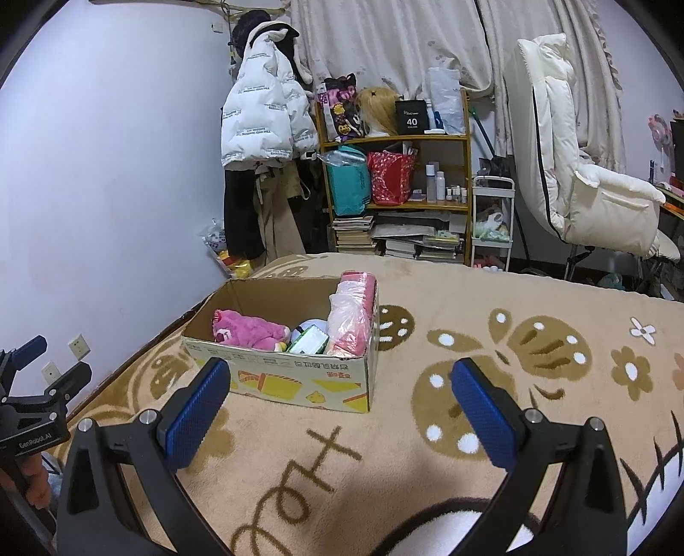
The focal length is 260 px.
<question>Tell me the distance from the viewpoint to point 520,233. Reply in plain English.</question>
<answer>Its depth is about 117.5 centimeters.</answer>
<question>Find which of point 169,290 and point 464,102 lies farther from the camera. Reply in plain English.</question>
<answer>The farther one is point 169,290.</answer>
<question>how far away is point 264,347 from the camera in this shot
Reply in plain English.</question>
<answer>Maybe 32.8 centimeters.</answer>
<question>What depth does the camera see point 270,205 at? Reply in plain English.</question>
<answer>Depth: 122.1 centimeters.</answer>
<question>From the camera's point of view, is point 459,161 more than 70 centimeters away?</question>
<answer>yes</answer>
